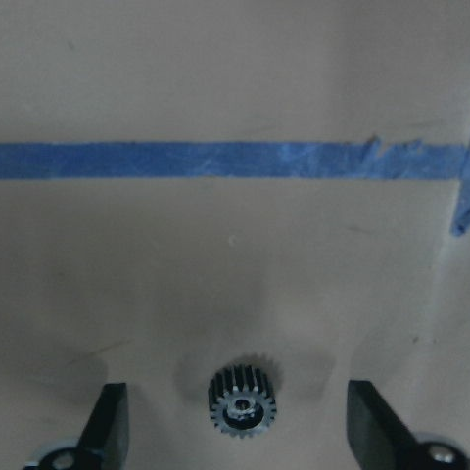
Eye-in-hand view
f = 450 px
1. Say the depth of the smaller black gear.
150 millimetres.
